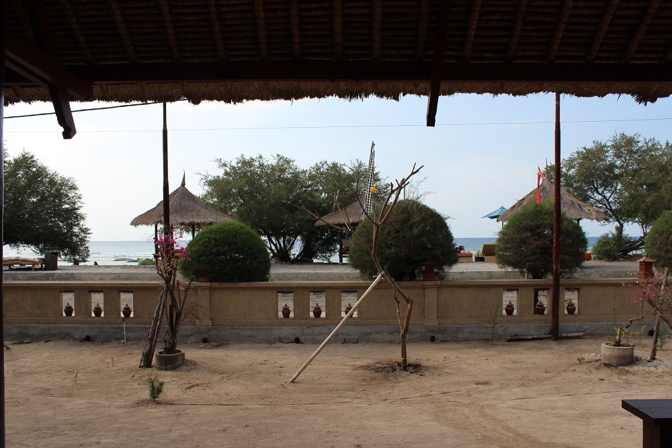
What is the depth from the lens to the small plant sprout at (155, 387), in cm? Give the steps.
Edges: (151, 375), (154, 401)
Actual span parallel to the image plane ≈ 29.3 cm
Span in the image = √((154 − 151)² + (401 − 375)²) = 26 px
Focal length ≈ 530 px
Depth = focal length × actual span ÷ span in the image = 530 × 29.3 ÷ 26 = 597.3 cm
